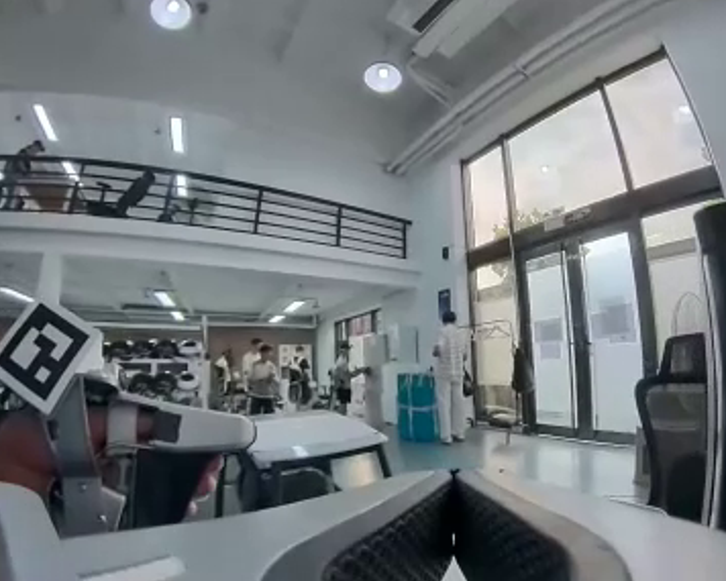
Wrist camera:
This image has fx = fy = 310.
3D dist the spot at pixel 474,96 to the spot at pixel 565,394: 4.2 meters.
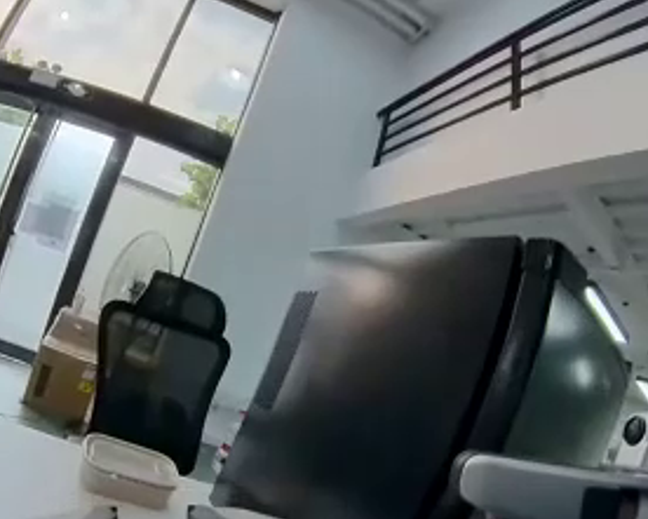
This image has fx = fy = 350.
3D dist the spot at pixel 76,273 to the spot at pixel 139,477: 2.8 meters.
